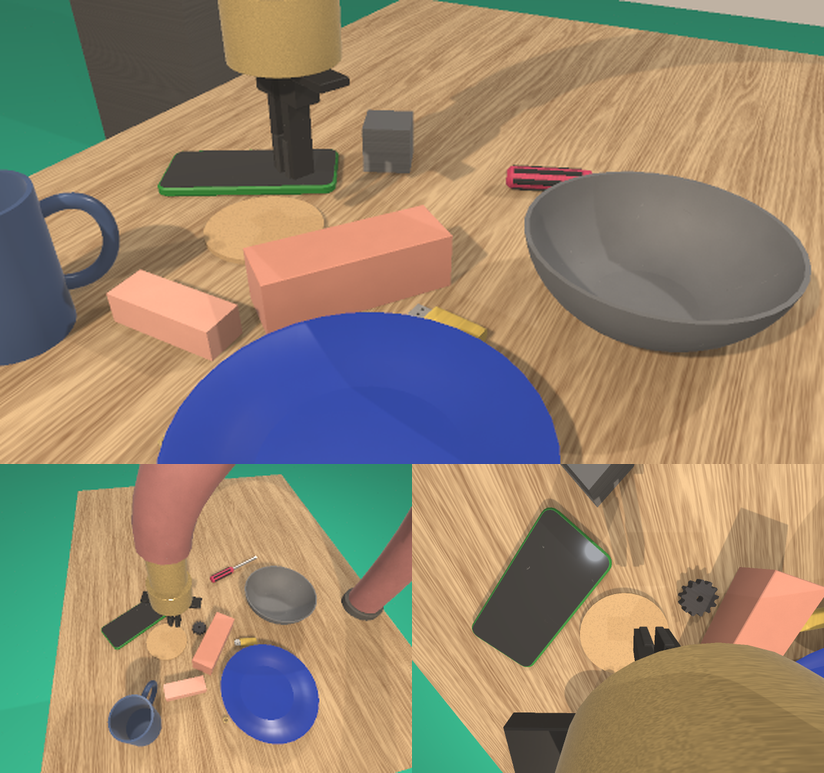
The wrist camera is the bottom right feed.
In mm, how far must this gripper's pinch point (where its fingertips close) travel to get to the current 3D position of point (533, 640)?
117

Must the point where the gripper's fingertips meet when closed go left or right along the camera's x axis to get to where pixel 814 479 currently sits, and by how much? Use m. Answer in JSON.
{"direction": "right", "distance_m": 0.127}

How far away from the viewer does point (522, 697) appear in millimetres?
211

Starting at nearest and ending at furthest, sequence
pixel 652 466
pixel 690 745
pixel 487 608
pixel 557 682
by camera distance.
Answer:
pixel 690 745 → pixel 652 466 → pixel 487 608 → pixel 557 682

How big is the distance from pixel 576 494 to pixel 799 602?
18.5 centimetres

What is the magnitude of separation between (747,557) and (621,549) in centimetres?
11.0

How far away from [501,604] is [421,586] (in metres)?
0.081

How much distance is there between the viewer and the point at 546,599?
164mm

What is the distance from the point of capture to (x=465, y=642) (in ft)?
0.620

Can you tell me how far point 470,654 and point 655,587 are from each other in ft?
0.674

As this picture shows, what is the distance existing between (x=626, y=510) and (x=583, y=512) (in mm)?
35

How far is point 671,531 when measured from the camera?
151 mm

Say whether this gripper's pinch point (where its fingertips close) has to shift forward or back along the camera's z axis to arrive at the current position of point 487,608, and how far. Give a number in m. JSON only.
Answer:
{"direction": "forward", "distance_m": 0.040}

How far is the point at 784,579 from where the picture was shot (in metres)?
0.123

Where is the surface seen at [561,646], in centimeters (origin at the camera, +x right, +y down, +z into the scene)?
(-5.9, 3.0, 18.8)

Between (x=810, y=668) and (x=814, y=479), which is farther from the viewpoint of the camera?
(x=810, y=668)

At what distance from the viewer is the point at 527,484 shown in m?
0.143

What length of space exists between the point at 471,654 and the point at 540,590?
11.4 cm

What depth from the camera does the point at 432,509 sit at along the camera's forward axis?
5.90 inches

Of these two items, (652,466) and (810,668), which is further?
(810,668)

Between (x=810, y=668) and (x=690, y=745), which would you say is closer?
(x=690, y=745)

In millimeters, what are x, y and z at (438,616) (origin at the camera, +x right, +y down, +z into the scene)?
(-179, -2, 180)

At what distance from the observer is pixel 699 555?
0.157m

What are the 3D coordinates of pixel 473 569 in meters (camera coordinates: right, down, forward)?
(-0.132, -0.045, 0.165)

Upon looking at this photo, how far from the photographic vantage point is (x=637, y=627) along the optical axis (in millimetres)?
176

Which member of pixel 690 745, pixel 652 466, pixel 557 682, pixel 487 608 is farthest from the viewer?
pixel 557 682

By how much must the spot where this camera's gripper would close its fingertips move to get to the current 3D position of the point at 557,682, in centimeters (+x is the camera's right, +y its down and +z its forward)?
(-9.1, 5.7, 7.5)
